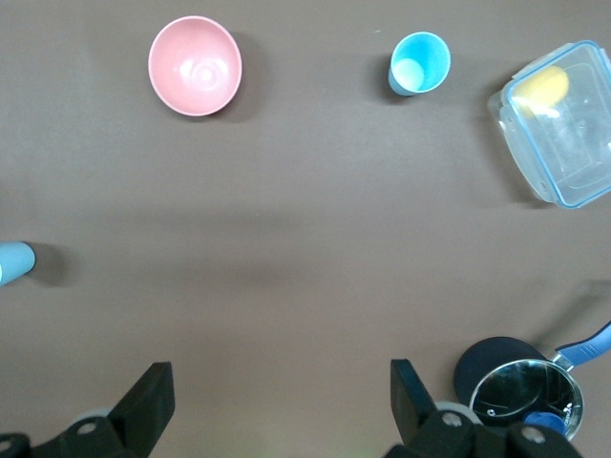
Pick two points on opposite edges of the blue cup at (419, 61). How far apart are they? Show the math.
Physical span ≈ 8.6 cm
Opposite edges: (419, 32), (419, 93)
Span in the image = 93 − 32 = 61 px
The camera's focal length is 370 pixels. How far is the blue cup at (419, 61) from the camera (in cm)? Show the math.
Depth = focal length × physical span ÷ span in the image = 370 × 8.6 ÷ 61 = 52.2 cm
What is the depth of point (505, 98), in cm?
50.4
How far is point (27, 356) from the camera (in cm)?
66.8
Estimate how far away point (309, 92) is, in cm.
57.1
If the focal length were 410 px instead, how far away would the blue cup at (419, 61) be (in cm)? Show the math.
Depth = focal length × physical span ÷ span in the image = 410 × 8.6 ÷ 61 = 57.8 cm
